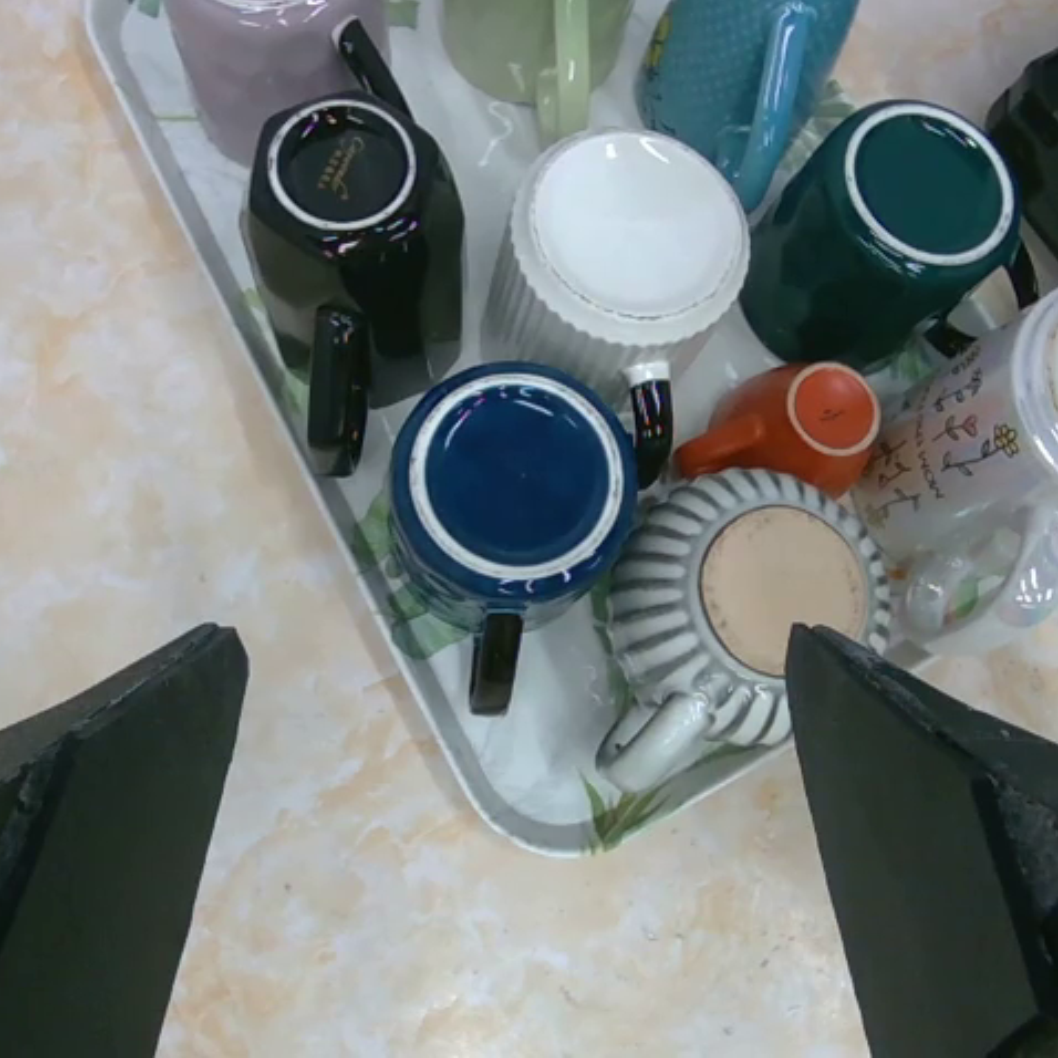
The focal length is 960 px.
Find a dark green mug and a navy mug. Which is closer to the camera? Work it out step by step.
Dark green mug: pixel (895, 198), depth ≈ 35.7 cm
Navy mug: pixel (514, 474), depth ≈ 31.5 cm
Comparison: 31.5 < 35.7
Answer: navy mug
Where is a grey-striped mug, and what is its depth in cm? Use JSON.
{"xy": [764, 583], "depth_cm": 32.2}
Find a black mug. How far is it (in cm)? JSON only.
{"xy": [346, 184], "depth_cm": 30.3}
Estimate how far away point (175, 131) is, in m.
0.427
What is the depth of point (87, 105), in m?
0.429
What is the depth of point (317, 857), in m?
0.364
